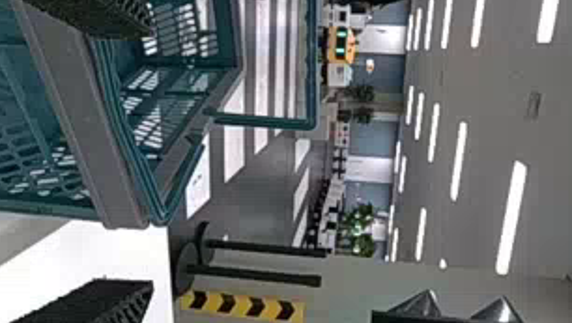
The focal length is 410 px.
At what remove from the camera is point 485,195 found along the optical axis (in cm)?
491.9

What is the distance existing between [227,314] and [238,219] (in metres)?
1.235

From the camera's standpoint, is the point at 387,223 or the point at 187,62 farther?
the point at 387,223

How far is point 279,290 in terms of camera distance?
269.1 centimetres

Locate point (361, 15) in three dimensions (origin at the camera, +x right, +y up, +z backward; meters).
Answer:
(1.743, 3.354, -9.197)

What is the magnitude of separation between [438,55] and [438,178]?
9.220 ft

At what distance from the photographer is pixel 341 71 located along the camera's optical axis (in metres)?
8.665

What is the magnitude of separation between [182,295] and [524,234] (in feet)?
10.197

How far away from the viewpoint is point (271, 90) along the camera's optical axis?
4.711 metres

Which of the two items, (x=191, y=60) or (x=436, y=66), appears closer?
(x=191, y=60)

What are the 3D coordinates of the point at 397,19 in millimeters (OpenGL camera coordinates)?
(3143, 4017, -11245)

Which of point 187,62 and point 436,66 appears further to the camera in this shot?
point 436,66

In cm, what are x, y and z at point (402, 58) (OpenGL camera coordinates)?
(331.3, 291.6, -1129.9)

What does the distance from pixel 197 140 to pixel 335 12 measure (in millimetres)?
8587

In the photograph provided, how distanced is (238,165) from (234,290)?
1.282m

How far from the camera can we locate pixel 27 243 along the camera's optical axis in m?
0.379

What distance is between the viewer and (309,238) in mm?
9307

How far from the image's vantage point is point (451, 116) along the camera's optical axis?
7.014 metres

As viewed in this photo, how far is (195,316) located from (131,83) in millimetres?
2456

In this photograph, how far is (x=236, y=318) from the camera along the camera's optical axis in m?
2.621

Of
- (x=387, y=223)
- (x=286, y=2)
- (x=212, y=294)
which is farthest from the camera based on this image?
(x=387, y=223)

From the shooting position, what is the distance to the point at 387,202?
1173.1 centimetres

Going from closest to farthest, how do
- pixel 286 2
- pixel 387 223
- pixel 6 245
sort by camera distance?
pixel 6 245 < pixel 286 2 < pixel 387 223
